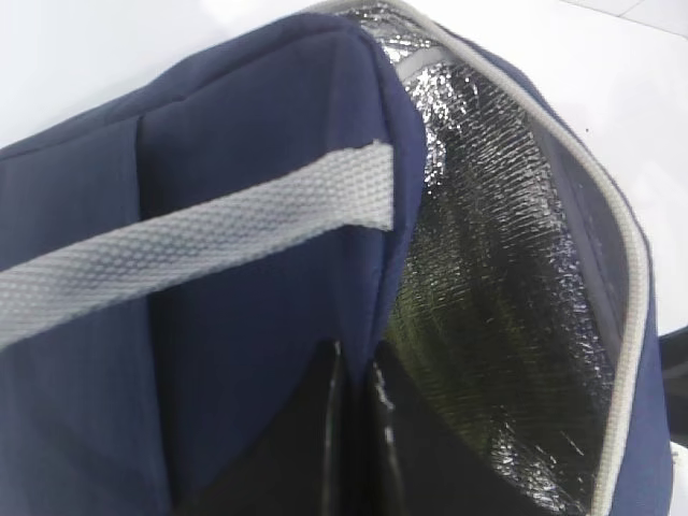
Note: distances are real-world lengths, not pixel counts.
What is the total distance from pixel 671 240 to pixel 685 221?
0.050 meters

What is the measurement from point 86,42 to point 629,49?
64.8 centimetres

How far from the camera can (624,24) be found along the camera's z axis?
0.699 meters

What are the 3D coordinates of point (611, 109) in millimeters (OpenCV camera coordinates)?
(312, -154, 623)

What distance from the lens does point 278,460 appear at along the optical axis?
0.240ft

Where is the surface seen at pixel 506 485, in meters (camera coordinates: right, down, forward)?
(0.021, 0.032, 0.070)

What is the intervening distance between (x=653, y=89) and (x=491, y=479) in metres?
0.760

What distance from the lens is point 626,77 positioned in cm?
66.1

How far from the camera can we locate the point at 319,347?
0.364 feet

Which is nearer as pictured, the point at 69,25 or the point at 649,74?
the point at 69,25

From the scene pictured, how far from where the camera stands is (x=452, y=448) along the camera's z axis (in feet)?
0.251

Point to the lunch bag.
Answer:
(248, 129)

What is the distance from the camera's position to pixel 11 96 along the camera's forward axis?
0.979 feet

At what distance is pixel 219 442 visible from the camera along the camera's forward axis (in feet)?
0.439

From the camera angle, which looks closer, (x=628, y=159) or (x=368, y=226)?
(x=368, y=226)

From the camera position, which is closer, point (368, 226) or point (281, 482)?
point (281, 482)

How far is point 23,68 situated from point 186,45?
10.2 cm

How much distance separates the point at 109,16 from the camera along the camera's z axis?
340 millimetres
